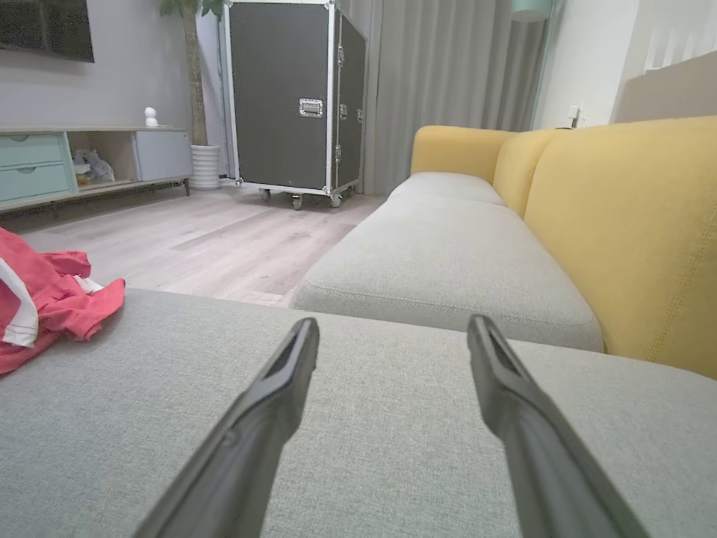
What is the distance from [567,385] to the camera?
1.126 ft

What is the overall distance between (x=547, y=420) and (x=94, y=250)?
83.35 inches

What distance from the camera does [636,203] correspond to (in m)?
0.611

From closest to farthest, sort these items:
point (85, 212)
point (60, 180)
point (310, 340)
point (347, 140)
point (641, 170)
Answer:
point (310, 340)
point (641, 170)
point (60, 180)
point (85, 212)
point (347, 140)

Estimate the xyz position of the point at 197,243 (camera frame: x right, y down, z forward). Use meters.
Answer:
(-0.809, -0.126, 1.942)

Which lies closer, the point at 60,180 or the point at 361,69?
the point at 60,180

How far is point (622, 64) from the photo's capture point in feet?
4.819

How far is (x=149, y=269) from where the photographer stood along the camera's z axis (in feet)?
5.190

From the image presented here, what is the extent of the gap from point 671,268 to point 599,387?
0.945 feet

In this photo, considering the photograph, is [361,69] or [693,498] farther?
[361,69]

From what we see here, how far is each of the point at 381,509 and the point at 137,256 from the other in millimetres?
1830

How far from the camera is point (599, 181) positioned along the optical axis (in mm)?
798

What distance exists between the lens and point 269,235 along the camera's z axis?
2.152 metres

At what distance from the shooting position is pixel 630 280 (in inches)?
22.65

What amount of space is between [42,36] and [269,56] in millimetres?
1215

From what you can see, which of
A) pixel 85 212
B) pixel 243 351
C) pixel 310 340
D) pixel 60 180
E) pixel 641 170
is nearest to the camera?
pixel 310 340

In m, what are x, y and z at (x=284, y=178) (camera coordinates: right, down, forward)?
(-0.524, -0.650, 2.766)

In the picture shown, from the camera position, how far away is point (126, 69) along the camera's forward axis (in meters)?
2.790

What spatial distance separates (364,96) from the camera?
3.360m

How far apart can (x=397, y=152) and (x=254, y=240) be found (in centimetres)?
207.1

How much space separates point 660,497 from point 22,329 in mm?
527

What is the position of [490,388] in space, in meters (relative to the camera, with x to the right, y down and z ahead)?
(0.030, 0.028, 0.081)

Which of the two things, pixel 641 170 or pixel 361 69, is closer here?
pixel 641 170
